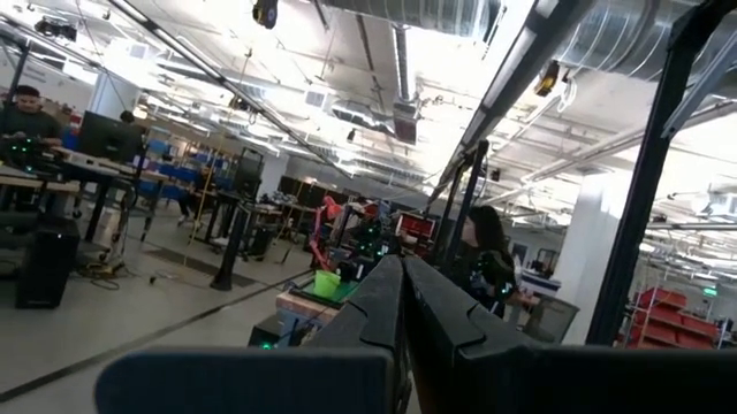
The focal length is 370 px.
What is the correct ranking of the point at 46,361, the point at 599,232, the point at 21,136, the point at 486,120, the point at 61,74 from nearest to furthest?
the point at 46,361 → the point at 486,120 → the point at 21,136 → the point at 599,232 → the point at 61,74

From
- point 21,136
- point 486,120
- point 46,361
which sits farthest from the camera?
point 21,136

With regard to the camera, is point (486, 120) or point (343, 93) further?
point (343, 93)

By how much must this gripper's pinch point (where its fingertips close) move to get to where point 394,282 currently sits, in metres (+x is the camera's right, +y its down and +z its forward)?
(-0.005, -0.003, -0.025)

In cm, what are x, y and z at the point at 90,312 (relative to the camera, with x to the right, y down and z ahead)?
(-216.3, 78.9, 284.2)

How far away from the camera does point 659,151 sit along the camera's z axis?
691 millimetres

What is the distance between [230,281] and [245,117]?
103.39 inches

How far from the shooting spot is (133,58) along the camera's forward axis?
17.622ft

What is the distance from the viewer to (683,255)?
5.05 meters

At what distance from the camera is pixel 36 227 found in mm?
2732

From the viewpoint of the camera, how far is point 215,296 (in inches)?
156.76

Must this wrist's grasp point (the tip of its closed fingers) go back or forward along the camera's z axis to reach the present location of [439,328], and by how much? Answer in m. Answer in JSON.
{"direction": "back", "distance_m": 0.041}

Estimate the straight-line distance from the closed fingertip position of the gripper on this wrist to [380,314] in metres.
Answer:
0.04

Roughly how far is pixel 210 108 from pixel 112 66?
1.40m

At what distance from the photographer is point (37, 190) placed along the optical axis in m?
3.13

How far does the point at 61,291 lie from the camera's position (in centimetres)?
276.6

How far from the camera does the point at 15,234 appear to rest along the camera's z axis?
3004 millimetres

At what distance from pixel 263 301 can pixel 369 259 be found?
239.8 cm

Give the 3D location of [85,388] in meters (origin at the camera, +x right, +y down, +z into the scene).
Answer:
(-1.568, 0.980, 2.026)

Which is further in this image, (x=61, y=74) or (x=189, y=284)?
(x=61, y=74)

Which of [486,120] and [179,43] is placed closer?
[486,120]

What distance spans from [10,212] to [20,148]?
56.5 centimetres

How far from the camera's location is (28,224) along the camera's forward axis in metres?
2.95

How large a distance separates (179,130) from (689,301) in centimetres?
750.2

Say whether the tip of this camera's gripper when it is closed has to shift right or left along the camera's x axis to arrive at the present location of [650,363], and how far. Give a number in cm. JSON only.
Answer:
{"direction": "right", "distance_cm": 1.7}

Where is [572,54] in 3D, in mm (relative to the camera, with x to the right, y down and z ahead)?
(1249, -963, 2284)

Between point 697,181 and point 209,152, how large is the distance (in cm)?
645.3
